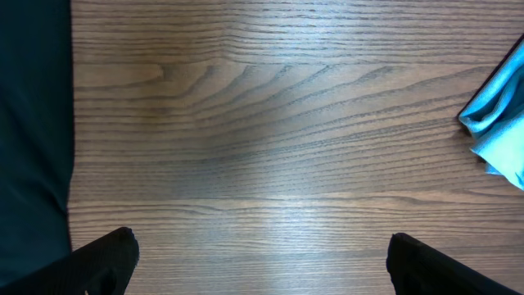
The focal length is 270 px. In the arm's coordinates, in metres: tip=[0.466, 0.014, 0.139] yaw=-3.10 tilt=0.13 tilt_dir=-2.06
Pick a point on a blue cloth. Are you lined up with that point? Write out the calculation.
Blue cloth: at (492, 115)
Going straight down, the gripper lands at: (251, 130)
Offset right in the picture ≈ 0.215 m
Offset up in the picture ≈ 0.014 m
Picture right, in the arm's axes = (cos(yaw), sin(yaw)) = (cos(-3.10), sin(-3.10)) = (-0.999, -0.042)
Picture up, in the arm's axes = (-sin(yaw), cos(yaw)) = (0.042, -0.999)
Move = offset right · picture right + offset up · picture up = 0.215 · (-0.999, -0.042) + 0.014 · (0.042, -0.999) = (-0.214, -0.023) m
Target = tip + move = (0.466, 0.014) + (-0.214, -0.023) = (0.252, -0.009) m
Length of the move = √((-0.214)² + (-0.023)²) = 0.215 m
Lined up (within 0.02 m)? 0.215 ≥ 0.02, so no
